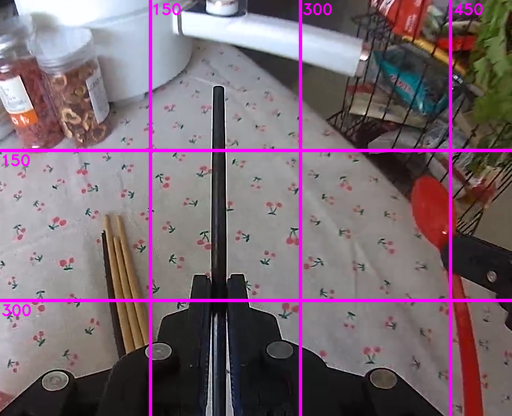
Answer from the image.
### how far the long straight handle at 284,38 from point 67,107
Approximately 22.9cm

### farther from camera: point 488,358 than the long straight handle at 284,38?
No

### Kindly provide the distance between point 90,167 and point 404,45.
Approximately 39.5cm

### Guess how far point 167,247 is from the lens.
Approximately 26.9cm

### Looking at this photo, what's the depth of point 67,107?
Approximately 28.1cm

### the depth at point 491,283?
Approximately 14.4cm

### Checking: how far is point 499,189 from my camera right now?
Approximately 38.3cm

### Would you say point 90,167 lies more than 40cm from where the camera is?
No

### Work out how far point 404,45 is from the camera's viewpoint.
Approximately 35.5cm

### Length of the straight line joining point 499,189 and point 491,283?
Approximately 33.2cm

